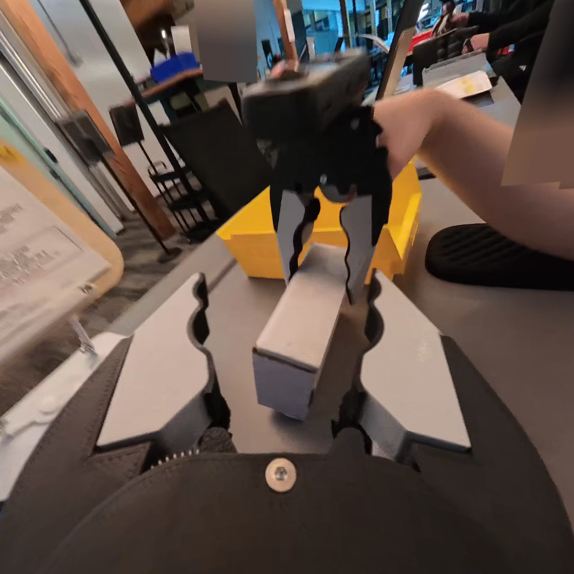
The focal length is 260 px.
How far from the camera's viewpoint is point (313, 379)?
0.193 m

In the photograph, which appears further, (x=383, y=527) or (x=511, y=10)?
(x=511, y=10)

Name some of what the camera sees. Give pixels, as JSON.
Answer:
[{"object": "grey table", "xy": [482, 369]}]

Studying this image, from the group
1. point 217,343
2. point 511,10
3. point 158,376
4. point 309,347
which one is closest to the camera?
point 158,376

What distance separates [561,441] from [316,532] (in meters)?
0.262

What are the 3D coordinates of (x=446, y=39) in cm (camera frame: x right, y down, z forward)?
(99.7, -154.8, 166.6)

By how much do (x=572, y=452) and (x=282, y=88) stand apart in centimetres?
30.5

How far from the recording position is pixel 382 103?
8.77 inches

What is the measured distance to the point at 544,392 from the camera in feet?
0.716

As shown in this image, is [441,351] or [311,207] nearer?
[441,351]

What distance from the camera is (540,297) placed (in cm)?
28.9

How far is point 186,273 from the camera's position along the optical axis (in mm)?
601

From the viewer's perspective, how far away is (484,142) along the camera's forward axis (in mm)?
238

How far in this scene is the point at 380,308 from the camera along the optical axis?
10.0cm

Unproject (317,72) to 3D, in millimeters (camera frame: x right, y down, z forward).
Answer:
(15, -107, 134)

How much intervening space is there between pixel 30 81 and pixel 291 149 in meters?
5.004

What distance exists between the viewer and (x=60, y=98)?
88.01 inches

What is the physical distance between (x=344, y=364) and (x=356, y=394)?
0.776 ft
